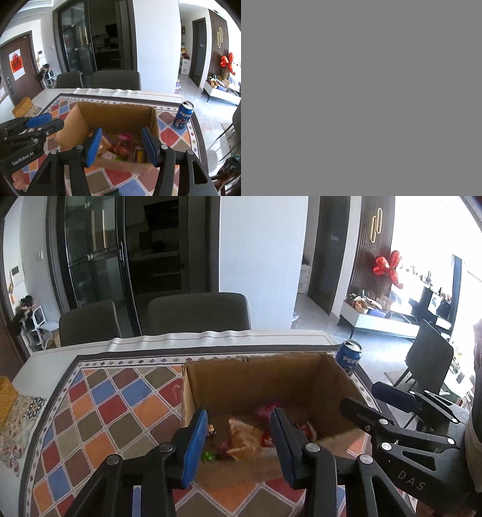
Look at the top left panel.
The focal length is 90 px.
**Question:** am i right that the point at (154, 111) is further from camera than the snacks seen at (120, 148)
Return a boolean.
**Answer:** False

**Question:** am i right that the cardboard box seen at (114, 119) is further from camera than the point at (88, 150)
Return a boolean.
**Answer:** True

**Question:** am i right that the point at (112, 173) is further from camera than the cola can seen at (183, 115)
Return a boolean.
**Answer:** False

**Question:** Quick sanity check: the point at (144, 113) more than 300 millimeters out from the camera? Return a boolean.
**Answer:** False

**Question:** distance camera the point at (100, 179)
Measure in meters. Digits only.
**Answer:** 0.209

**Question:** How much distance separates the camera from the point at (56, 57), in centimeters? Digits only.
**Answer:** 140.6

